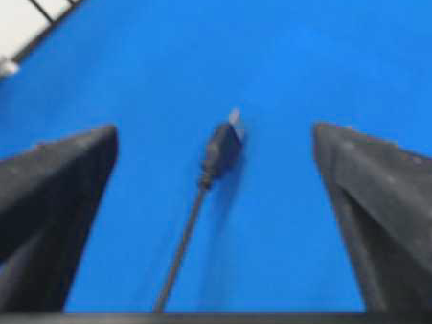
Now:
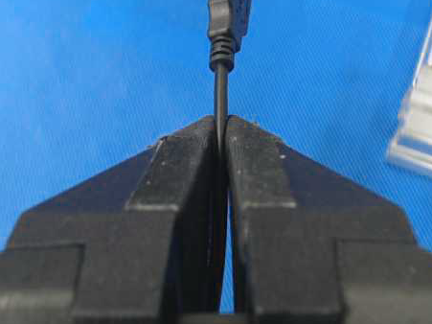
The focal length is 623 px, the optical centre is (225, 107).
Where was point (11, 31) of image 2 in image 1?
out of view
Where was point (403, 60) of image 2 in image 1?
out of view
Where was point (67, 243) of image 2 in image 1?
on the gripper
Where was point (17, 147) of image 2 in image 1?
out of view
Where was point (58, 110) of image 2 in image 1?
out of view
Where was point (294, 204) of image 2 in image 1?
on the gripper
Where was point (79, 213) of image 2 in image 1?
on the gripper
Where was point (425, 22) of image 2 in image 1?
out of view
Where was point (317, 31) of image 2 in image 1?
out of view
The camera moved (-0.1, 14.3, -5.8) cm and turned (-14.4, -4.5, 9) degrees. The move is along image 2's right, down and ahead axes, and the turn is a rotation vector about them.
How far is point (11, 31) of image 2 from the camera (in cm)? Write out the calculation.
In image 1: out of view, so can't triangulate
Estimated depth ≈ 26.2 cm
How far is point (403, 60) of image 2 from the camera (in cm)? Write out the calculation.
In image 1: out of view, so can't triangulate
Estimated depth ≈ 25.2 cm
